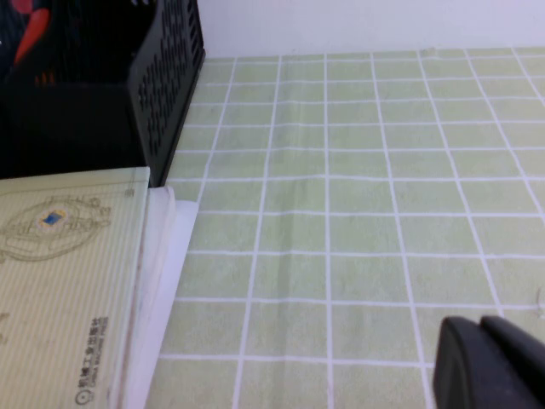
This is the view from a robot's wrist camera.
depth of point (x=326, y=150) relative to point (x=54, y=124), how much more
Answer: About 4.2 inches
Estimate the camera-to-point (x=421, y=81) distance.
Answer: About 19.9 inches
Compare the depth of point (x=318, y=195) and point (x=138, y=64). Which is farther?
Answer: Point (x=318, y=195)
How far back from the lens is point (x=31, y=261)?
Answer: About 10.8 inches
